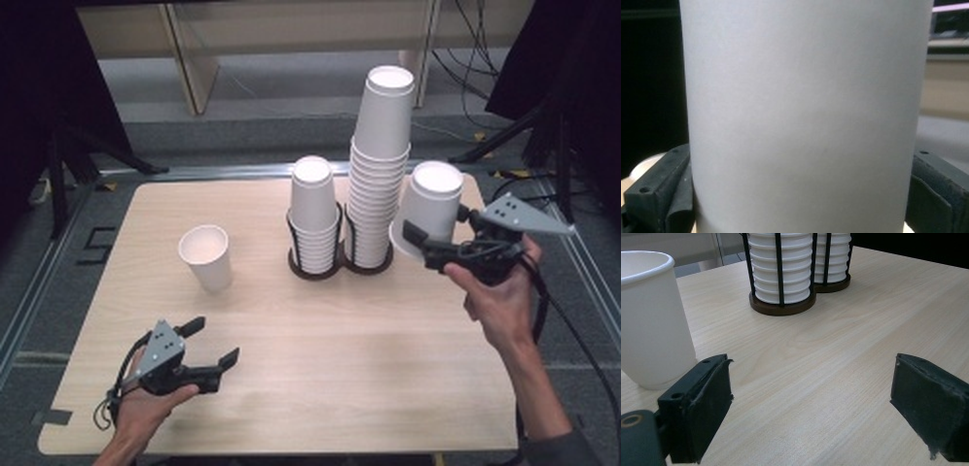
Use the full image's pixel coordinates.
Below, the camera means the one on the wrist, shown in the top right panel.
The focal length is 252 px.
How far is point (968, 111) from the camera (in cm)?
129.7
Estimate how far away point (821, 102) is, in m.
0.05
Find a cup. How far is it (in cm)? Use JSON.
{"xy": [805, 133], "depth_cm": 5.3}
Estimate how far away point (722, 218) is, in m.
0.07
